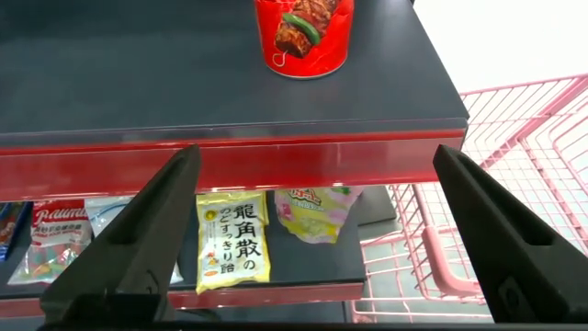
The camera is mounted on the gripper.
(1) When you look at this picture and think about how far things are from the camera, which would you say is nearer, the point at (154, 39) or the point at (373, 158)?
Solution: point at (373, 158)
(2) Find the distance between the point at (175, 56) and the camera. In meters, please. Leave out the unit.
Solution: 0.249
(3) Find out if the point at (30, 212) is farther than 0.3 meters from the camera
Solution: Yes.
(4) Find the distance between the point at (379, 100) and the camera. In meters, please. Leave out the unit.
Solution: 0.213
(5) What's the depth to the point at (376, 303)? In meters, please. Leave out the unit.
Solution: 0.949
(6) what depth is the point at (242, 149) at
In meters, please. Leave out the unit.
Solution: 0.209
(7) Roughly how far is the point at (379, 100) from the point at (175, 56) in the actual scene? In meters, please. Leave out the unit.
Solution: 0.169
